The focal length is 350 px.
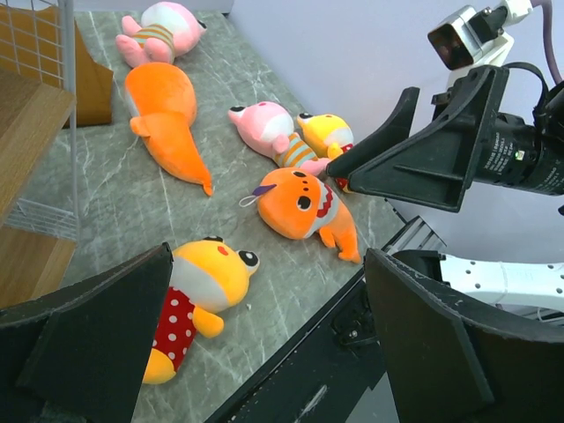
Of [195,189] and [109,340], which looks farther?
[195,189]

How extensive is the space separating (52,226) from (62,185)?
0.064m

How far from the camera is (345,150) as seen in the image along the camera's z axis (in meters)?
0.684

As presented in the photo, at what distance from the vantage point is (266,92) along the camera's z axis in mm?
781

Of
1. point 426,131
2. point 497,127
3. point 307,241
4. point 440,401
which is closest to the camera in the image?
point 440,401

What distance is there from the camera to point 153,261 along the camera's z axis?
13.0 cm

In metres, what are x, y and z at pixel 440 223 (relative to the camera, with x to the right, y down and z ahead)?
(0.361, 0.022, 0.778)

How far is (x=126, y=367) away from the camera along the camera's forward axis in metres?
0.107

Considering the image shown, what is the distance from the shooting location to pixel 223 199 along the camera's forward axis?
1.877 ft

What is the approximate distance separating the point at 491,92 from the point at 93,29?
69.1cm

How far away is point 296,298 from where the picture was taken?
1.771 feet

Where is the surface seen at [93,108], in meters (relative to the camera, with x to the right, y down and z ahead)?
(-0.282, -0.158, 0.516)

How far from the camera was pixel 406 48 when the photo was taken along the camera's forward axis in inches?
26.16

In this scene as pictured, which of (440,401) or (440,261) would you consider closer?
(440,401)

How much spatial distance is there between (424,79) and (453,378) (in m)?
0.707

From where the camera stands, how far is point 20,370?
64mm

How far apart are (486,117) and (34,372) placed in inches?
10.50
